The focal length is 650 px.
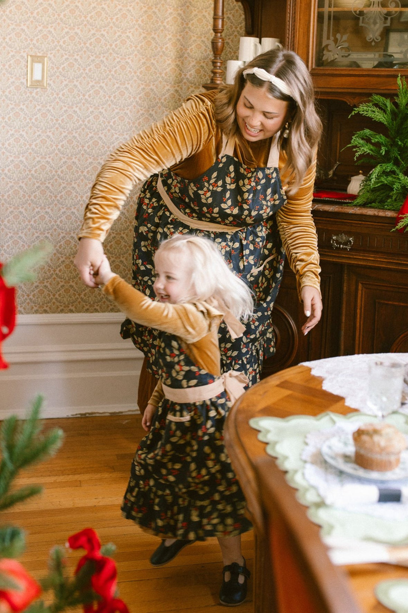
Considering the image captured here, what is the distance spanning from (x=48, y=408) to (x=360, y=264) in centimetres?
150

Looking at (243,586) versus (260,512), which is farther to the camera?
(243,586)

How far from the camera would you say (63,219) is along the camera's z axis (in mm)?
2764

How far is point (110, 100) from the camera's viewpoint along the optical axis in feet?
8.96

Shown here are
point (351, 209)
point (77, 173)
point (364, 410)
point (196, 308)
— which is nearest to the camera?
point (364, 410)

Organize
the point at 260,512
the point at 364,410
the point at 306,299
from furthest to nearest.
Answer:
the point at 306,299
the point at 364,410
the point at 260,512

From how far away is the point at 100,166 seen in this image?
279cm

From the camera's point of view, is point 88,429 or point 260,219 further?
point 88,429

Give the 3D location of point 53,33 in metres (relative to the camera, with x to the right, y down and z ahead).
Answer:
(-0.60, -1.10, 2.61)

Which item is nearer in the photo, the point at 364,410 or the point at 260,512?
the point at 260,512

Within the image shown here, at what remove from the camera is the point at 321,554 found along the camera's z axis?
68cm

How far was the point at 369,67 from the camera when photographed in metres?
2.38

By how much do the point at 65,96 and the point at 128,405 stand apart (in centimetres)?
137

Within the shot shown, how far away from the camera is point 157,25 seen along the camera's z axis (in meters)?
2.73

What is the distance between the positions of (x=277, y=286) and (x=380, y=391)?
47.8 inches

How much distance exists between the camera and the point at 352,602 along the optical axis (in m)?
0.59

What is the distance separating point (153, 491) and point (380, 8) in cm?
189

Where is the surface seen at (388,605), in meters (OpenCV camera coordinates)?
(0.19, 0.30, 0.65)

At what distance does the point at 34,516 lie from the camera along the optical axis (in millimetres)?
2061

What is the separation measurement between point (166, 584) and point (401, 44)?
1.98m

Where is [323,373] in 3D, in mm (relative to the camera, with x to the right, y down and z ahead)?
(245, 136, 1329)

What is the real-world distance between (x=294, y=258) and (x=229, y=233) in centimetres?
21

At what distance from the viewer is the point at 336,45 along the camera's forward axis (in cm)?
241
